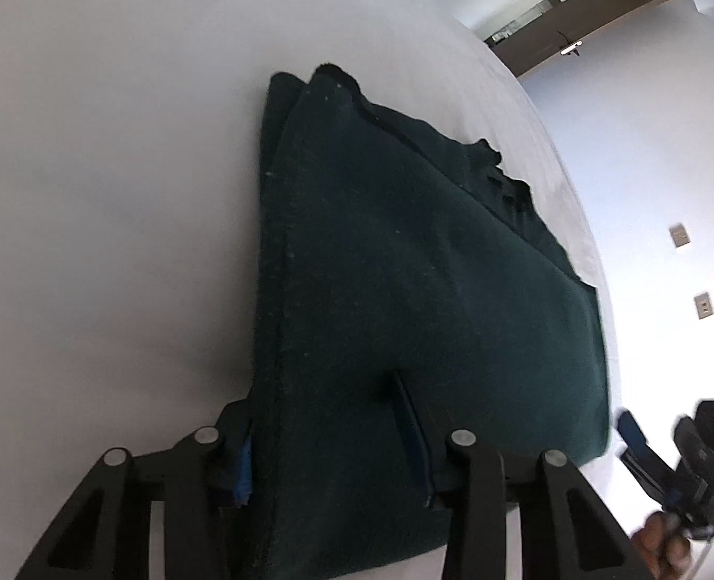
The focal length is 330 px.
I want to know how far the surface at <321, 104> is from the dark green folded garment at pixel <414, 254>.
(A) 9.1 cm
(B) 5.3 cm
A

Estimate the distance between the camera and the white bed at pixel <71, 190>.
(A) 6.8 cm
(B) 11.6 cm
A

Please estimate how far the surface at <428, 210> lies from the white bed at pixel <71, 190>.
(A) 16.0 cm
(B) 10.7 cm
A

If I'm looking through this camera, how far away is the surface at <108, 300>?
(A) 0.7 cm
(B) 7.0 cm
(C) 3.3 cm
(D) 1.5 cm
B

